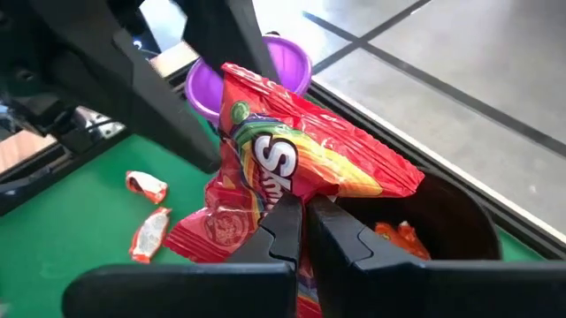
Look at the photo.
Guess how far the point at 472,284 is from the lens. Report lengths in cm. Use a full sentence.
The camera sees the point at 472,284 at a depth of 3.6cm.
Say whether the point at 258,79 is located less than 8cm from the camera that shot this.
No.
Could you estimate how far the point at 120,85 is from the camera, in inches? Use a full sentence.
From the lens, the point at 120,85 is about 3.5in away.
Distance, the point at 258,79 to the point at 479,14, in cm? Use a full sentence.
Measured point to point, the point at 258,79 and the point at 479,14 are 245.8cm apart.
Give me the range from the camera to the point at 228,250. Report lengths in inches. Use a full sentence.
The point at 228,250 has a depth from the camera of 4.6in.
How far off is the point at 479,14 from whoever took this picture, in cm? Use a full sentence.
Relative to the camera, the point at 479,14 sits at a depth of 193.7cm.
